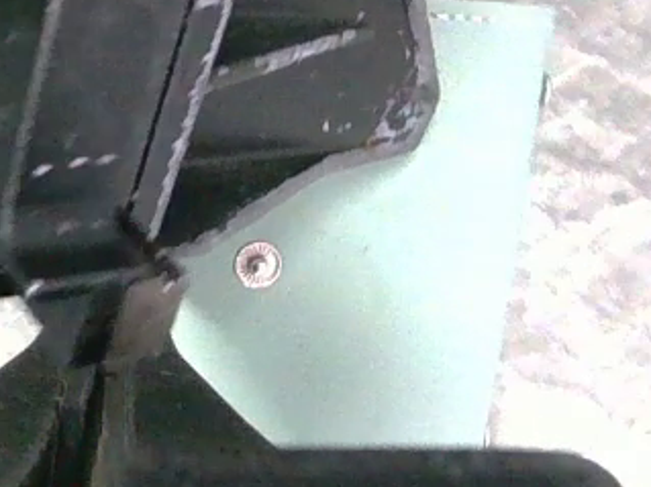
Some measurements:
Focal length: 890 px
(1) Where along the depth axis is pixel (190,437), counting from the camera?
Solution: 0.081 m.
(2) How far from the camera would you say pixel (605,35) is?
Solution: 0.187 m.
(3) I want to know how far pixel (235,310) is from pixel (331,357).
Solution: 0.024 m.
(4) Pixel (574,198) is how far from pixel (619,365)?
Solution: 0.038 m.
(5) Distance of pixel (407,310) relative to pixel (605,35)?
Solution: 0.069 m.
(6) I need to know: is pixel (235,310) over 0.5 m from the camera?
Solution: No.
